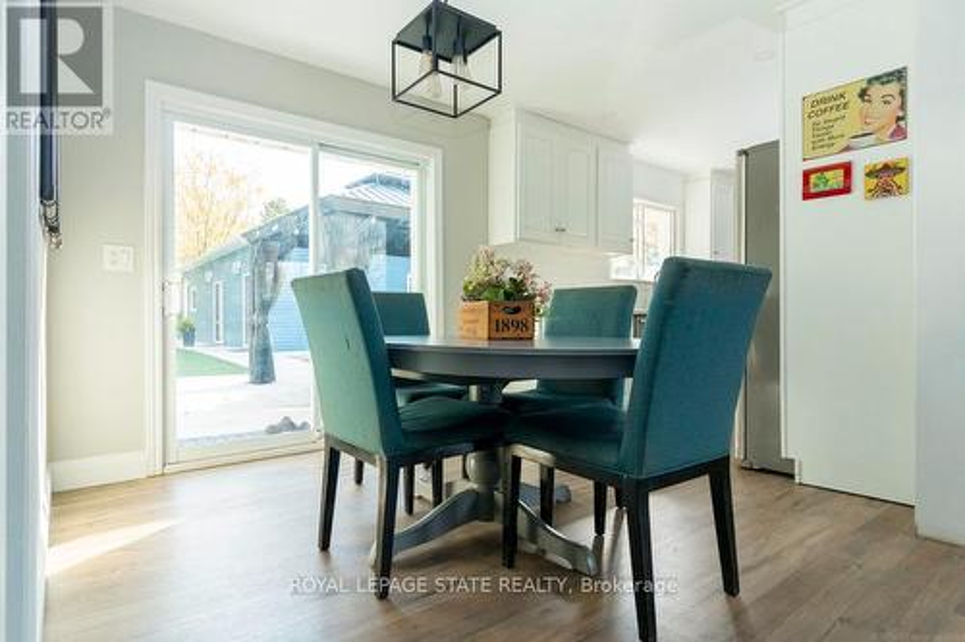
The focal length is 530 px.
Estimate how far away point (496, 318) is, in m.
1.921
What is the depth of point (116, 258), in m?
2.648
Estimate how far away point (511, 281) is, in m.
1.956
